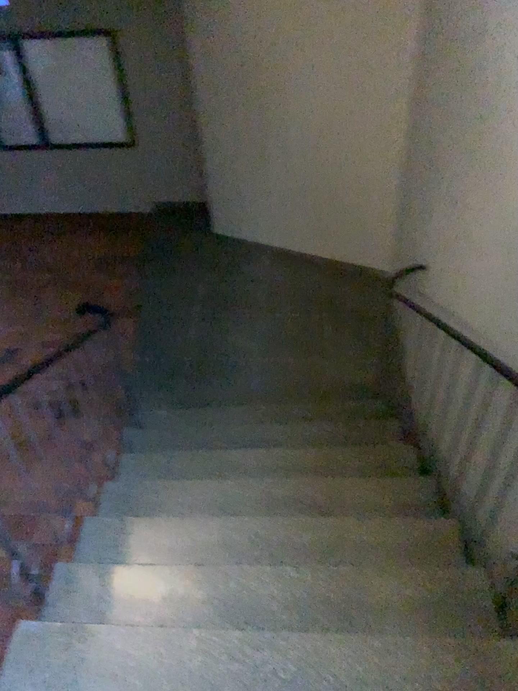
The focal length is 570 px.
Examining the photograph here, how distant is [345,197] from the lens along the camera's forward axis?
4.99 meters

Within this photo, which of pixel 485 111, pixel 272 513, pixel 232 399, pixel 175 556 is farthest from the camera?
pixel 232 399

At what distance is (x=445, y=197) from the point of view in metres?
3.68

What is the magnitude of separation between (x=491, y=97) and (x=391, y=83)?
69.8 inches

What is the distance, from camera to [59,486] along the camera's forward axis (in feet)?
13.2

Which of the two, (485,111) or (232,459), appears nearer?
(485,111)

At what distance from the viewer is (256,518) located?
2.56 meters

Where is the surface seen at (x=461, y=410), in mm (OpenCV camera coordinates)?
(1079, 382, 3045)

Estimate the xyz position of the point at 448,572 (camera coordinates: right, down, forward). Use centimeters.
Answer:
(73, 90, 220)

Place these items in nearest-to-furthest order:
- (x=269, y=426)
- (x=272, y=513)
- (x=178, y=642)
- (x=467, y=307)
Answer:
(x=178, y=642)
(x=272, y=513)
(x=467, y=307)
(x=269, y=426)

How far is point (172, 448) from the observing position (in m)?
3.38

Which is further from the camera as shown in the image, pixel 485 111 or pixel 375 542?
pixel 485 111

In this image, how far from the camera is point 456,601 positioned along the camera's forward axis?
2.03 m

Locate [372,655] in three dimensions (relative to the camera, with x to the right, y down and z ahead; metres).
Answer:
(0.35, 0.97, 1.76)

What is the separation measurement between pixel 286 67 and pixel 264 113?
488 mm

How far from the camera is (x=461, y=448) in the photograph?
2775 mm

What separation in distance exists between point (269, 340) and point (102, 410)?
1.47 meters

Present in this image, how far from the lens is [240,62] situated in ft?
15.9

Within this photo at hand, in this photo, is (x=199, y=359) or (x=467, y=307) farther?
(x=199, y=359)

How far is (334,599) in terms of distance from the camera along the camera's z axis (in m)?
2.03

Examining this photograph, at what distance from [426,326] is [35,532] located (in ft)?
9.85

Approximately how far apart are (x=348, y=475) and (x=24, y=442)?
2.62 meters

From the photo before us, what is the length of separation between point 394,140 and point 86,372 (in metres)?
3.19
